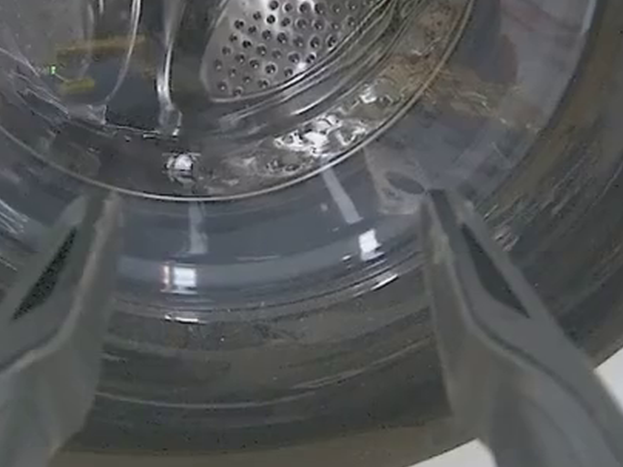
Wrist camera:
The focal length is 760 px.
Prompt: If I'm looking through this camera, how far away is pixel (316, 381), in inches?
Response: Around 14.6 inches.

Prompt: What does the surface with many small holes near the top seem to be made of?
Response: Shiny metal, probably steel

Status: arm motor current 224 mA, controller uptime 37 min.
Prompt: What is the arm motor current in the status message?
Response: The arm motor current is 224 mA.

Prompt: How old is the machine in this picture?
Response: I can't tell its age from the photo.

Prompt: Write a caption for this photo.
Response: A two-fingered gripper reaches toward the round, glossy front of what looks like a washing machine.

